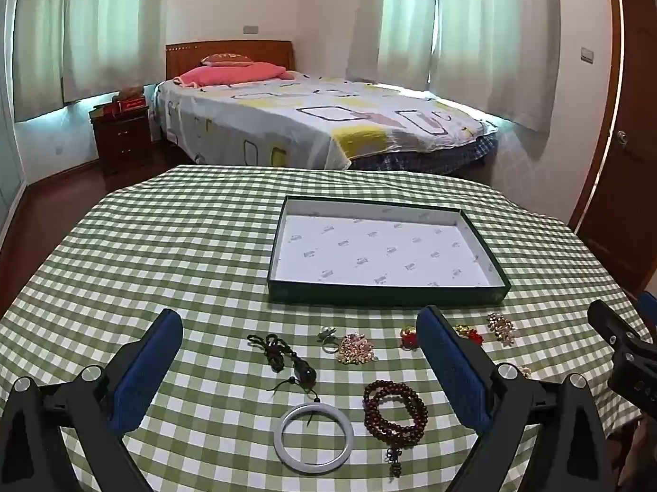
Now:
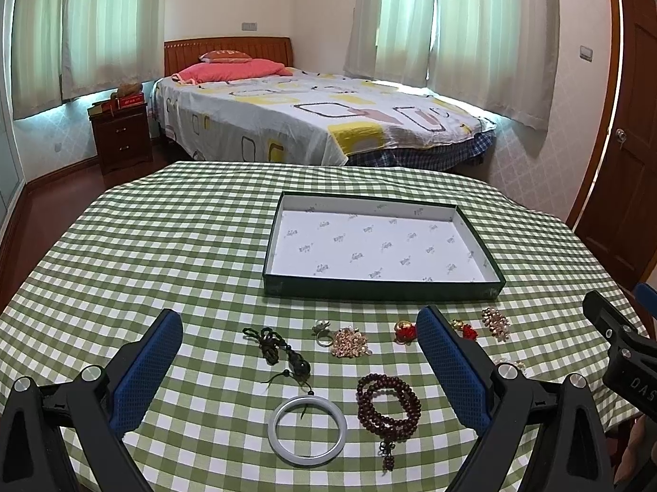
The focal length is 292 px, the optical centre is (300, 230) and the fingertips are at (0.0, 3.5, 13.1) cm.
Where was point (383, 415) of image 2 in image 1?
[390, 422]
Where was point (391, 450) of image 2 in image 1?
[398, 457]
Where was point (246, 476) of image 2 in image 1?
[252, 484]
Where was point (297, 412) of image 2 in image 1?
[303, 419]
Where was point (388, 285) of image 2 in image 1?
[394, 291]
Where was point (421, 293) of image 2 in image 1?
[427, 298]
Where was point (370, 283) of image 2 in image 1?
[375, 288]
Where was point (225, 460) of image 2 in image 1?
[230, 468]
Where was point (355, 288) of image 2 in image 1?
[360, 294]
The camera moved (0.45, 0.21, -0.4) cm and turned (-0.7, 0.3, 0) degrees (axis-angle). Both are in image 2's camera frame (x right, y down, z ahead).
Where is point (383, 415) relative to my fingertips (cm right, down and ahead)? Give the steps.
Same point in image 1: (390, 422)
Lens distortion: too large to triangulate
Estimated depth: about 22.6 cm
Right of the camera: about 7.9 cm
Down from the camera: about 17.5 cm
From the fingertips = (right, down, depth) - fingertips = (7.9, 17.5, 22.6) - (0.0, 3.5, 13.1) = (7.9, 14.0, 9.5) cm
Is that point where the fingertips would close? no
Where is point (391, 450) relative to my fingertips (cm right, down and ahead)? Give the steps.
Same point in image 1: (398, 457)
Lens distortion: too large to triangulate
Estimated depth: about 19.4 cm
Right of the camera: about 8.1 cm
Down from the camera: about 19.6 cm
From the fingertips = (right, down, depth) - fingertips = (8.1, 19.6, 19.4) - (0.0, 3.5, 13.1) = (8.1, 16.1, 6.3) cm
Is that point where the fingertips would close? no
